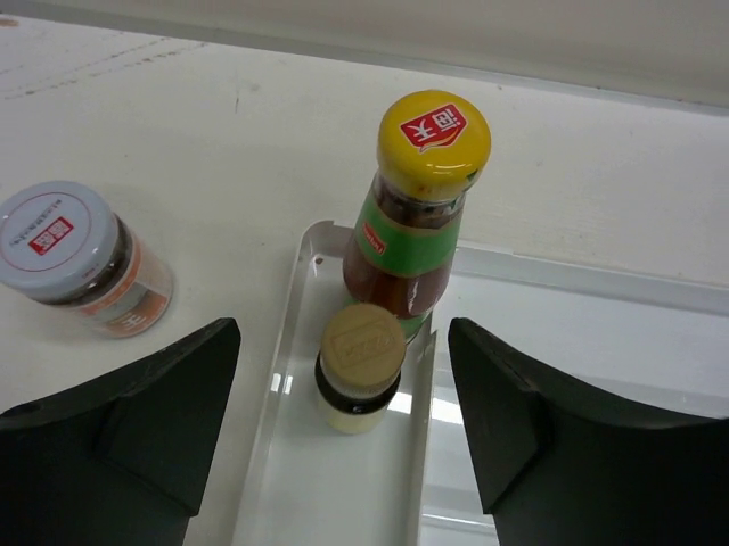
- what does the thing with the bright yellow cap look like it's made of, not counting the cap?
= glass, most likely
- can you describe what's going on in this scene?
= two black gripper fingers reach in from the bottom corners over a white surface. between and beyond them are a little container with a tan cap and a taller bottle with a yellow cap, both in a white tray. a lidded jar stands outside the tray on the left.
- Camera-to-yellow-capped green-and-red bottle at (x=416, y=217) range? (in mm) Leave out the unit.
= 147
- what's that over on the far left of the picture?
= it's a short jar with a pale grey lid that has a red label on it.
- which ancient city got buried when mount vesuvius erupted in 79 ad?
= pompeii was buried by that eruption, along with nearby herculaneum.
